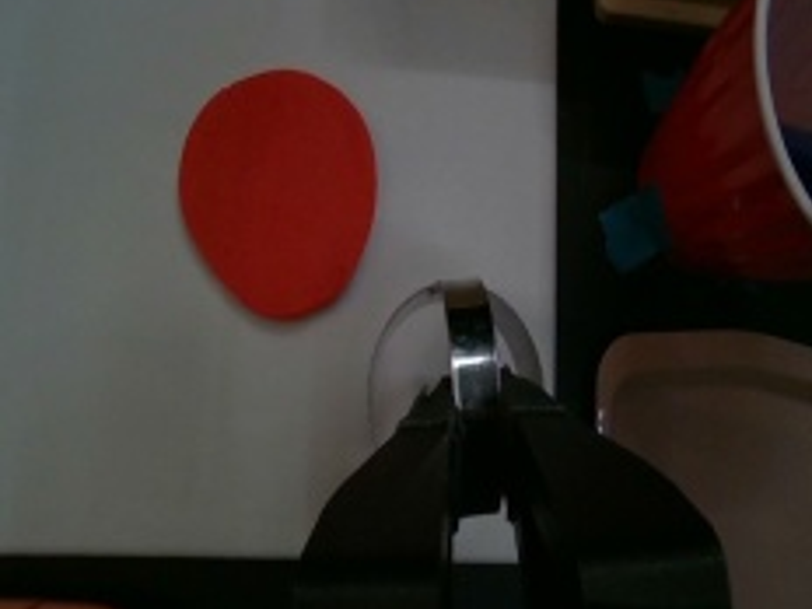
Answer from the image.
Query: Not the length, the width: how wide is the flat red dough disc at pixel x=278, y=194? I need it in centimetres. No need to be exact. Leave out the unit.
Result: 8
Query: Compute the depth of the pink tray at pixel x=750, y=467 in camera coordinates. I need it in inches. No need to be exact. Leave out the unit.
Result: 9
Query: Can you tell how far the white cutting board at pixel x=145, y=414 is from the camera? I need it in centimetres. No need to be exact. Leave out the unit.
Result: 21
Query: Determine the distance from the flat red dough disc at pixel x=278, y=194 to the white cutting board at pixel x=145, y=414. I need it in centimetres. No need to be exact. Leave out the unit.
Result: 8
